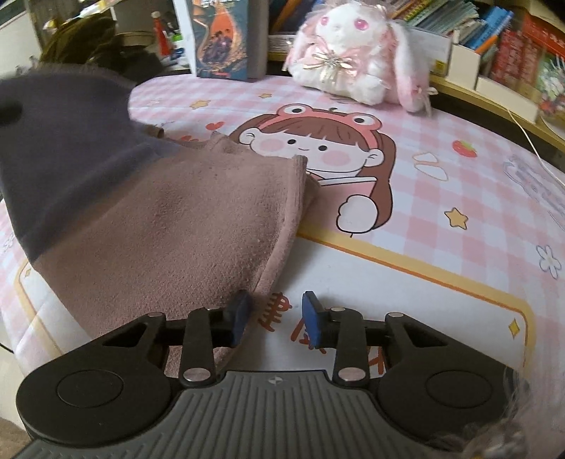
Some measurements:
Input: At what distance from the camera does the surface at [156, 90] appear (centimetres)? Answer in JSON.
Output: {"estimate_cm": 48.9}
Input: Which has the larger distance to the camera, the surface at [204, 131] or the surface at [390, 154]? Answer in JSON.
Output: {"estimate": "surface at [204, 131]"}
Input: Checking: how far is the surface at [200, 46] from my camera right now (centimetres)? Answer in JSON.
Output: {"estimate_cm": 43.4}
Input: what is distance of the surface at [203, 29] to the camera
Report lengths in centimetres. Answer in JSON.
Output: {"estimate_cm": 40.3}
